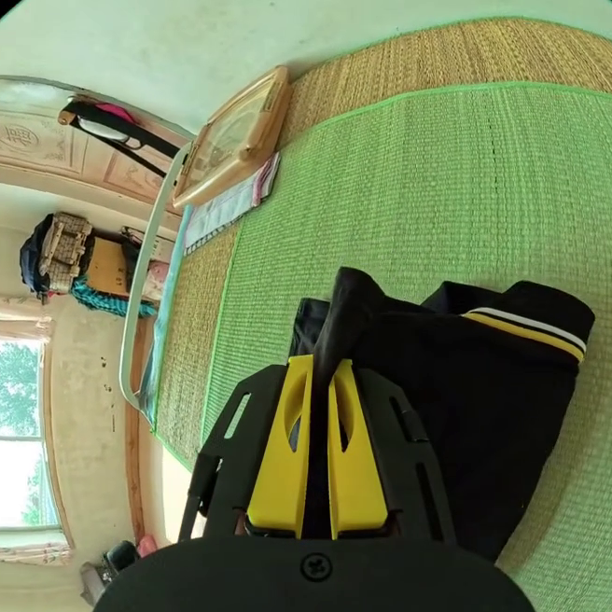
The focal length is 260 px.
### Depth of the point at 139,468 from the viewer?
The depth of the point at 139,468 is 2.0 m.

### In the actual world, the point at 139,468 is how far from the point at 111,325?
The actual distance between the point at 139,468 and the point at 111,325 is close to 1.5 m.

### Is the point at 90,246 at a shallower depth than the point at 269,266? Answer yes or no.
no

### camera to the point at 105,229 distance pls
The point at 105,229 sits 1.5 m from the camera.

